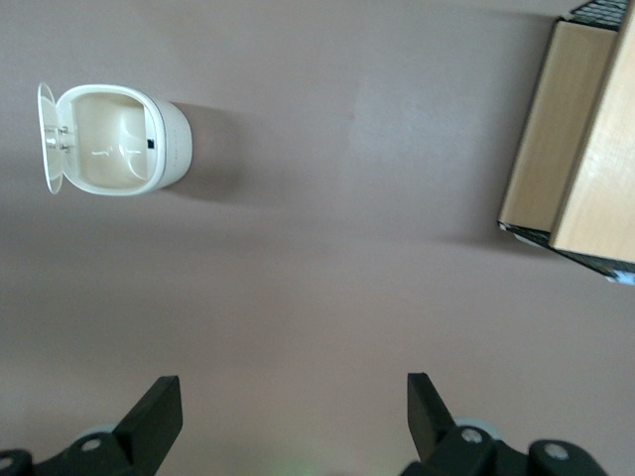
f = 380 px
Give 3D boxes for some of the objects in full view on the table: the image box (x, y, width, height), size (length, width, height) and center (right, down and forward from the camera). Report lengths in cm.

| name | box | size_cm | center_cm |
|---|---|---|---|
| white plastic trash bin | [38, 83, 154, 113] | [12.6, 12.2, 17.2] | [-24.2, -12.6, 50.1] |

